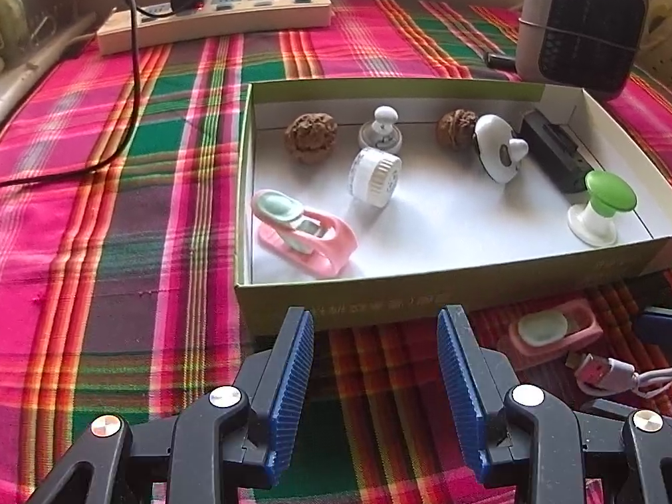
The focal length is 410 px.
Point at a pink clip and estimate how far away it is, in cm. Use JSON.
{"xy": [312, 239], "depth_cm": 16.4}
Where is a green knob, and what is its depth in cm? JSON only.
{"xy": [611, 195], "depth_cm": 19.1}
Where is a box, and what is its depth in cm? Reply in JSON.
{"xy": [456, 237], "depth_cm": 20.3}
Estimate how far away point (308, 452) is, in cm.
12.6
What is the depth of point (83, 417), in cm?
11.8
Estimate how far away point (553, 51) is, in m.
0.302
